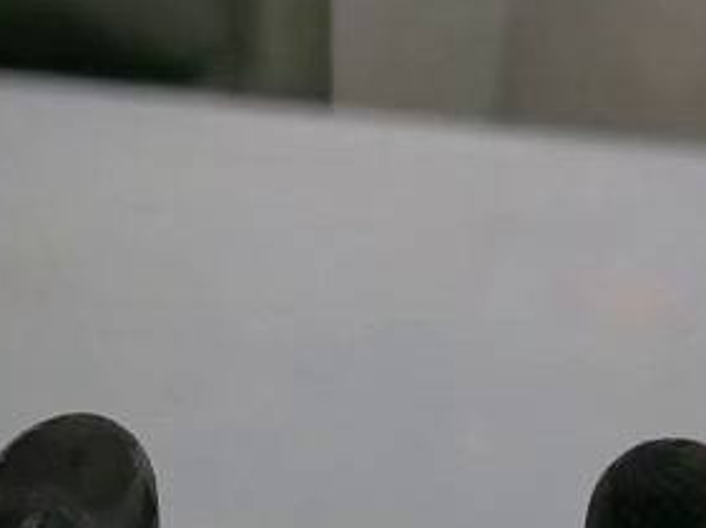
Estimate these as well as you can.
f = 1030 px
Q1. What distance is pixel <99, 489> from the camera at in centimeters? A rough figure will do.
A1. 9

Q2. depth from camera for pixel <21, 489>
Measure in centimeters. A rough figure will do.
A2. 8

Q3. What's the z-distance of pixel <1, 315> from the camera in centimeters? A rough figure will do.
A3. 38

